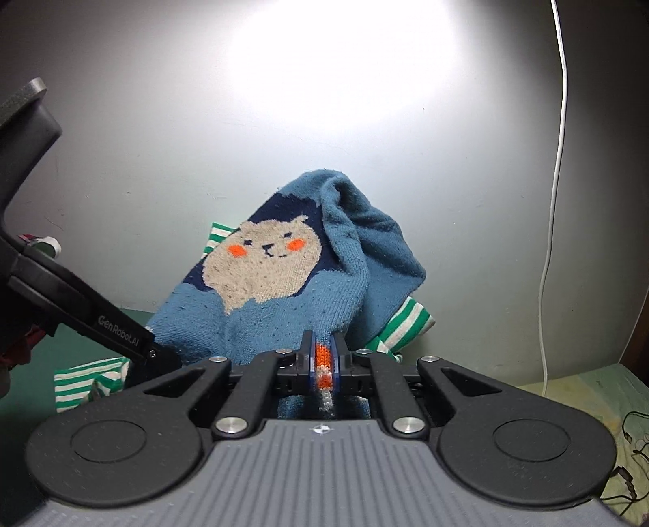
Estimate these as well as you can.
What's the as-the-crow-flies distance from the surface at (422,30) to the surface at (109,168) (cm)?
About 55.6 centimeters.
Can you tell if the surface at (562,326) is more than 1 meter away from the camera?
No.
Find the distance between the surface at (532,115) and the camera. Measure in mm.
Around 392 millimeters.
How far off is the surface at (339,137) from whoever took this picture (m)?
I'd estimate 0.406 meters.
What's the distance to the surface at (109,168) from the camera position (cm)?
I'd say 39.5 centimeters.
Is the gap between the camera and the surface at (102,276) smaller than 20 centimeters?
No.
